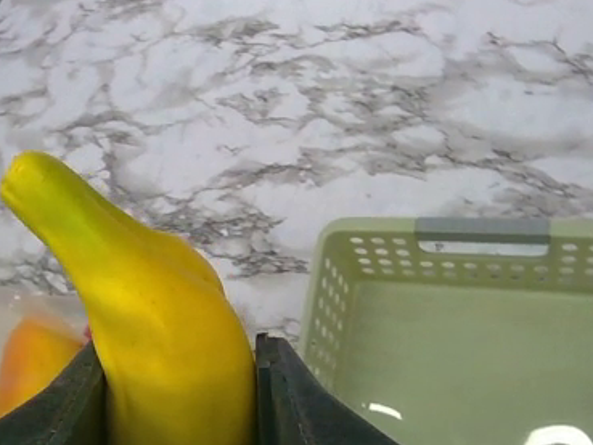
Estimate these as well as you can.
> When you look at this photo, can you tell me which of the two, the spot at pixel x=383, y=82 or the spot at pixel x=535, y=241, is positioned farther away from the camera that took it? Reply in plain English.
My answer is the spot at pixel x=383, y=82.
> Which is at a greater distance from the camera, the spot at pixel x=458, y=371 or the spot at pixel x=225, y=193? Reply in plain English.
I think the spot at pixel x=225, y=193.
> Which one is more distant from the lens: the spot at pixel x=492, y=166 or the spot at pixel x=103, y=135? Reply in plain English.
Probably the spot at pixel x=103, y=135.
